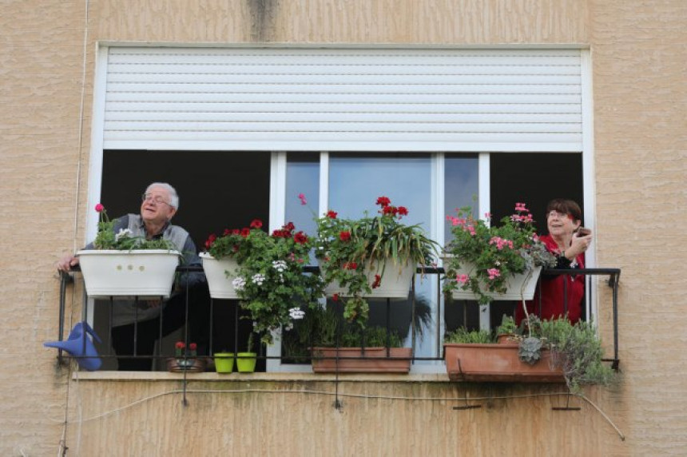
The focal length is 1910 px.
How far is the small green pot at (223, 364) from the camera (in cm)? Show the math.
Opposite edges: (223, 352), (223, 373)
Real size ≈ 14.3 cm
Size in the image = 373 − 352 = 21 px
Depth = focal length × real size ÷ size in the image = 1910 × 14.3 ÷ 21 = 1300.6 cm
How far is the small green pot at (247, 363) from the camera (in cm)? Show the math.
Opposite edges: (246, 352), (246, 373)
Real size ≈ 14.3 cm
Size in the image = 373 − 352 = 21 px
Depth = focal length × real size ÷ size in the image = 1910 × 14.3 ÷ 21 = 1300.6 cm
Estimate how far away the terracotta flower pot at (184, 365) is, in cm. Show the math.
Opposite edges: (167, 365), (205, 364)
Real size ≈ 25.6 cm
Size in the image = √((205 − 167)² + (365 − 364)²) = 38 px
Depth = focal length × real size ÷ size in the image = 1910 × 25.6 ÷ 38 = 1286.7 cm
